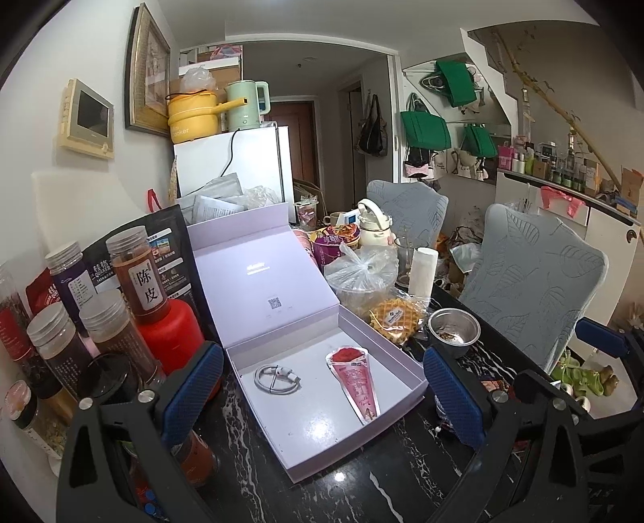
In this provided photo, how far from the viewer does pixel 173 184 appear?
1.778 feet

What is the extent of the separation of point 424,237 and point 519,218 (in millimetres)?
330

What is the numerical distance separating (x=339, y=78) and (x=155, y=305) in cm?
323.1

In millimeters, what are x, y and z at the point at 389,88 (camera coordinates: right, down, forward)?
(575, -1535, 1589)

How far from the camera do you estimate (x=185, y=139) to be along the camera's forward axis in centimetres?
80.4

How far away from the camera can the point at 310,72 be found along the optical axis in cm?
208.7

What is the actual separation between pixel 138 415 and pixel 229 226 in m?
0.464

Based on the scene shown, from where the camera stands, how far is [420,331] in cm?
42.4

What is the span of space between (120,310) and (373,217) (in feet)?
1.882

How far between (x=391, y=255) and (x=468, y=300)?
40.0cm

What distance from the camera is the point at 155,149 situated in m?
0.761

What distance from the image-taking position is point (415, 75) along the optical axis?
1.549 metres

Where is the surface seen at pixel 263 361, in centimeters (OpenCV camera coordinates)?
(-10.0, 15.6, 40.2)

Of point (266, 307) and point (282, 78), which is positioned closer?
point (266, 307)

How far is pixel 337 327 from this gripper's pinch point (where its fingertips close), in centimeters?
35.2

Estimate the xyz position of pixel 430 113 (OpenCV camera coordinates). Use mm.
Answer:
(1009, -1455, 1753)

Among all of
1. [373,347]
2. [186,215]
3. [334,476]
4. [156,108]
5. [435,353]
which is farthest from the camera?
[156,108]

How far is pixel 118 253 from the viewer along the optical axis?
8.54 inches

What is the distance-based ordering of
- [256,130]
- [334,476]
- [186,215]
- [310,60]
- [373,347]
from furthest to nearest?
[310,60], [256,130], [186,215], [373,347], [334,476]

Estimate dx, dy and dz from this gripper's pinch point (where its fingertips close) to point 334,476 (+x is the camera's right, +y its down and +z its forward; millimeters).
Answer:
(17, 213, 93)

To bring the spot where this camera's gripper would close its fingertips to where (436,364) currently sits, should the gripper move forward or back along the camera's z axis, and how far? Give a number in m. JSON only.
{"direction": "back", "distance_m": 0.036}

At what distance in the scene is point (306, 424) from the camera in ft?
0.962

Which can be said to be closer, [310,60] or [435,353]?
[435,353]

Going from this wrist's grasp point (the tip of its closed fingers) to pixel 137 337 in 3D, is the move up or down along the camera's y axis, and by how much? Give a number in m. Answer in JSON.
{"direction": "down", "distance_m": 0.035}

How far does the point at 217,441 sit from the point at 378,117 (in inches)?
97.99

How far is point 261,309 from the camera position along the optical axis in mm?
412
